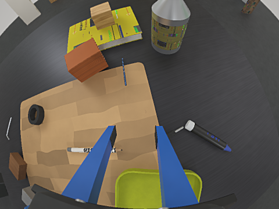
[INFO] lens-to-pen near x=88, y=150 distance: 0.209 m
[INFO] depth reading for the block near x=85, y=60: 0.200 m
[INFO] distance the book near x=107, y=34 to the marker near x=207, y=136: 0.297 m
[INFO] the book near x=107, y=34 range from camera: 0.253 m
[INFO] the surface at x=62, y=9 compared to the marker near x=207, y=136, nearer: the marker near x=207, y=136
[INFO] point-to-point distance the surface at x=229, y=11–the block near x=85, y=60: 2.279 m
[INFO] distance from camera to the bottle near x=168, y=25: 0.171 m
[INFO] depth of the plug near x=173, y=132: 0.204 m
